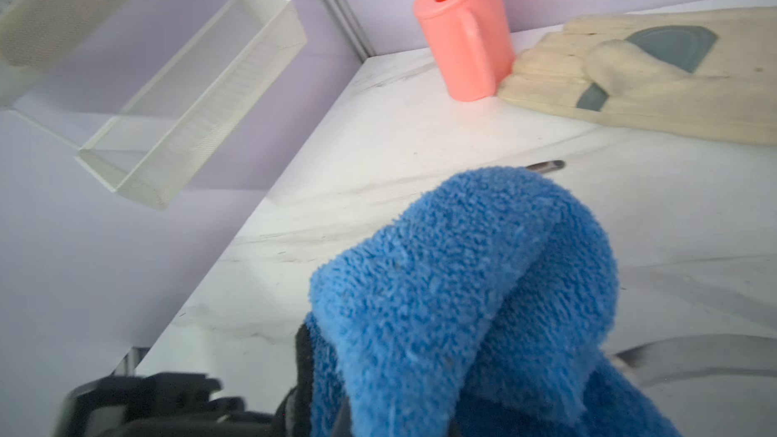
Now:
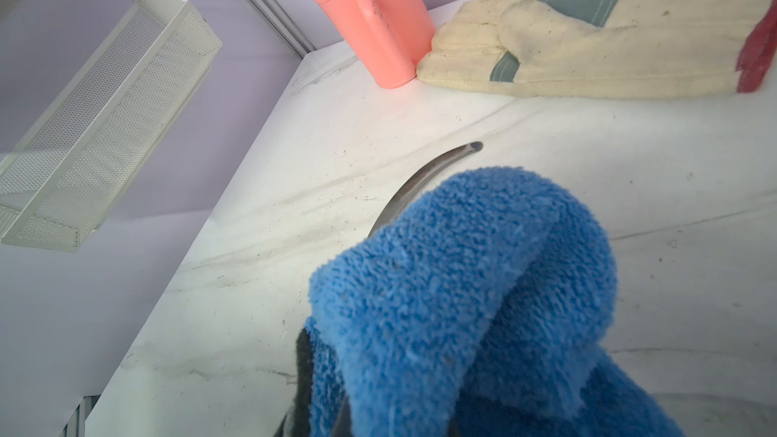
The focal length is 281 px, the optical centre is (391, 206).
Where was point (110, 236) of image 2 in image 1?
[177, 202]
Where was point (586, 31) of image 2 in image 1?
[679, 75]
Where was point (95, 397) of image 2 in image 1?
[144, 349]
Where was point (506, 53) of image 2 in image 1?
[593, 85]
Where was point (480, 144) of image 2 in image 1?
[563, 163]
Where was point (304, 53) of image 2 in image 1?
[365, 57]
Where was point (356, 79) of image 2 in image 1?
[426, 88]
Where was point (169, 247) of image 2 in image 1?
[224, 220]
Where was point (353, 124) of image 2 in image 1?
[424, 130]
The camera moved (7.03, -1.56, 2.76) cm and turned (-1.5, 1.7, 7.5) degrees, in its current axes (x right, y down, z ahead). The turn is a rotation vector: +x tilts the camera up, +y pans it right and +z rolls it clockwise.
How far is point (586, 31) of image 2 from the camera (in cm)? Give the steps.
Same point in image 1: (679, 75)
Lens distortion: small, but non-square pixels can throw off triangulation
Estimated depth ~ 20.5 cm
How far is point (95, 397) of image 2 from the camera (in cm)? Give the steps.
Same point in image 1: (144, 349)
Lens distortion: small, but non-square pixels can throw off triangulation
Estimated depth ~ 47.9 cm
